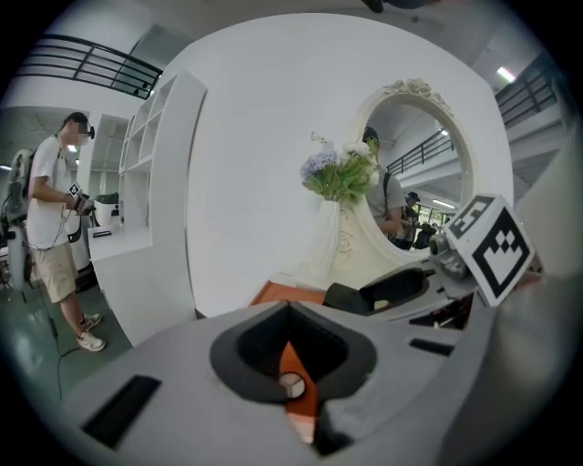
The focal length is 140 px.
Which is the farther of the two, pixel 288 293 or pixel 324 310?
pixel 288 293

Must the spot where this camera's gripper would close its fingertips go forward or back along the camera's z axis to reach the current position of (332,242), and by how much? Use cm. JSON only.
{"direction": "forward", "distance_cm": 24.0}

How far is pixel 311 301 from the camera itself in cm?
29.3

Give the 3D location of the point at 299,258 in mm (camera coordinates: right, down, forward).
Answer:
(39, 100, 558)

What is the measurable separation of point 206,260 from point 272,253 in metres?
0.49

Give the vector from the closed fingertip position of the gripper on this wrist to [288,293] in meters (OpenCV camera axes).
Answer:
(-0.011, 0.091, 0.205)

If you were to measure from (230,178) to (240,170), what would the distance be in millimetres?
72

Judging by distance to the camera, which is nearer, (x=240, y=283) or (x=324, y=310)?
(x=324, y=310)

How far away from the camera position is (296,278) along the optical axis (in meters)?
0.36

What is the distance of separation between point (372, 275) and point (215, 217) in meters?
0.78

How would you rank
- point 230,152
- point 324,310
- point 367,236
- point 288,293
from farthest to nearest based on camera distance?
1. point 230,152
2. point 367,236
3. point 288,293
4. point 324,310

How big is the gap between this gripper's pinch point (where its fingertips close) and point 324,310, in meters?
0.03

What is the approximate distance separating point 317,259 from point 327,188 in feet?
0.63

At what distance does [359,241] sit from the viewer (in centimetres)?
41.3

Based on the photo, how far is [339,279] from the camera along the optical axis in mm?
370

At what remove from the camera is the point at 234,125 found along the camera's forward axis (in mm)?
582

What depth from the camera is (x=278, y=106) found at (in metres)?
0.48

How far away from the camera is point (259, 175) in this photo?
0.57 meters

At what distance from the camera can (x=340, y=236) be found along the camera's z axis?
413mm

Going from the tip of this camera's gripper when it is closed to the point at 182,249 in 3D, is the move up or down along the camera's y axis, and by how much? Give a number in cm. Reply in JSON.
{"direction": "down", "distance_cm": 5.8}

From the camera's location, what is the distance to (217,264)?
746mm

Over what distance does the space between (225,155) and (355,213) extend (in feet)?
2.23

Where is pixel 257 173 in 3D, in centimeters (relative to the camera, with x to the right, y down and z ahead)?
(-14.4, -26.9, 57.4)

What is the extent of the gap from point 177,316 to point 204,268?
1.608 ft

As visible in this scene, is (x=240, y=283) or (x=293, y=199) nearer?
(x=293, y=199)

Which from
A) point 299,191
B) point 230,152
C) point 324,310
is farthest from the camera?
point 230,152

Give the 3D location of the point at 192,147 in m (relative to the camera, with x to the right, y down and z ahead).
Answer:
(-0.644, -0.572, 0.713)
